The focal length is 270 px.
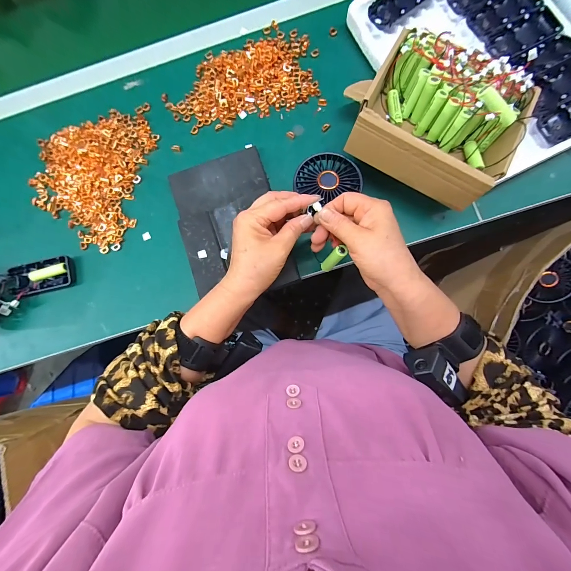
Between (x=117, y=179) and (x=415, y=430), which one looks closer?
(x=415, y=430)

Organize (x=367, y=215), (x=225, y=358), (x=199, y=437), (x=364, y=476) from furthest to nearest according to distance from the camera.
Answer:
(x=225, y=358), (x=367, y=215), (x=199, y=437), (x=364, y=476)

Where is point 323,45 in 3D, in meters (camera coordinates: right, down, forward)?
(0.057, -0.365, 0.402)

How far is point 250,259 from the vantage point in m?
0.260

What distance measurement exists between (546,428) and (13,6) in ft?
3.971

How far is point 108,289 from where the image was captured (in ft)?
1.269

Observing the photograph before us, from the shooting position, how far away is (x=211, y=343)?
28.2 cm

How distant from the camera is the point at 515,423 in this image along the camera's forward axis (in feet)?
0.843

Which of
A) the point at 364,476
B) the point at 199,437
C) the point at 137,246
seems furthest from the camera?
the point at 137,246

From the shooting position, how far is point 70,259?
1.267 feet

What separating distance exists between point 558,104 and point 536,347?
1.263 ft

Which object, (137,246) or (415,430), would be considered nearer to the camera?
(415,430)

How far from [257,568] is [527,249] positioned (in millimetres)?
585

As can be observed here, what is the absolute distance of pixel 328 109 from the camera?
0.394m

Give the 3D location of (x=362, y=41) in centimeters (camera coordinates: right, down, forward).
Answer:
(11.1, -35.1, 38.2)

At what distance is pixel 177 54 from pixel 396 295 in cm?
49.9

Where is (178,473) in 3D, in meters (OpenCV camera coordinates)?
(-0.072, 0.126, 0.179)

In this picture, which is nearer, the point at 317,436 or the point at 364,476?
the point at 364,476

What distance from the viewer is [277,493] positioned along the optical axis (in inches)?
6.59

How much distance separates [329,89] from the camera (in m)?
0.396

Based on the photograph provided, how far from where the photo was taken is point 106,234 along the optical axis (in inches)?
15.35

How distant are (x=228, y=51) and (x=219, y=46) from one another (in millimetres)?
18

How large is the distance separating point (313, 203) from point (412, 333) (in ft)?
0.572
